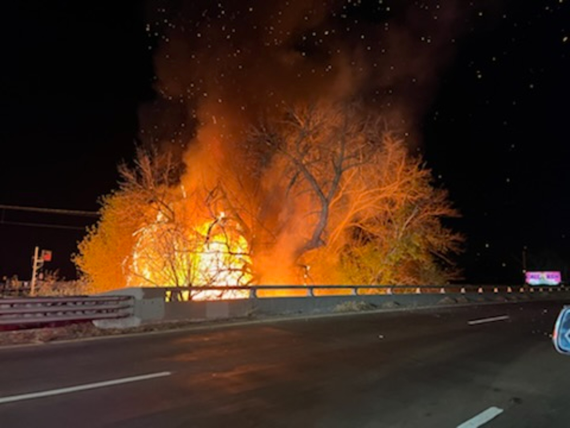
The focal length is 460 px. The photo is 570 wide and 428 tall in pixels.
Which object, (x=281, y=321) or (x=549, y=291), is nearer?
(x=281, y=321)

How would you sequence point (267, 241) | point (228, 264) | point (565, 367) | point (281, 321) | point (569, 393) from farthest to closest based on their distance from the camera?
point (267, 241)
point (228, 264)
point (281, 321)
point (565, 367)
point (569, 393)

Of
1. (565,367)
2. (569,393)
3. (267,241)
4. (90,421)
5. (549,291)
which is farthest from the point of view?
(549,291)

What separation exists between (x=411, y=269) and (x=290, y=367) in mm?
27924

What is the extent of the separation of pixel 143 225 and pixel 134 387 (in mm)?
15590

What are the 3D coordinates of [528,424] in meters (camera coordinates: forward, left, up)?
(4.92, -2.58, -2.23)

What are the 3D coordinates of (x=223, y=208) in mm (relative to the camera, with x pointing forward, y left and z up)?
(21578, 2848, 278)

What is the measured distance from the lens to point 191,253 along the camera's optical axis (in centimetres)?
1833

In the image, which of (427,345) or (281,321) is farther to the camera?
(281,321)

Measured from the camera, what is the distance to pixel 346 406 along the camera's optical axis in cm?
523

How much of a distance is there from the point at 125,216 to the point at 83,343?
12713 millimetres

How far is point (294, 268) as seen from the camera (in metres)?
24.4

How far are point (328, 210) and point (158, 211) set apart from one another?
27.3 feet

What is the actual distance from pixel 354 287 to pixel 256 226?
6845mm

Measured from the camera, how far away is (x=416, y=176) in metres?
24.5

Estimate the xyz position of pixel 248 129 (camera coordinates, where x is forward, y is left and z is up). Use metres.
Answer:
(22.62, 1.79, 4.10)

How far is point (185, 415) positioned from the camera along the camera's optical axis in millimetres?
4742

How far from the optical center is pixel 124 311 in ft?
36.7

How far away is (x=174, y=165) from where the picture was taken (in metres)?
22.1

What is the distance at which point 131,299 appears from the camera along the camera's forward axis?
11.4 metres

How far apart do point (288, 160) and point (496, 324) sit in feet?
41.4

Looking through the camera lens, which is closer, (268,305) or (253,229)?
(268,305)

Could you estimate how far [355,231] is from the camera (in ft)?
91.9
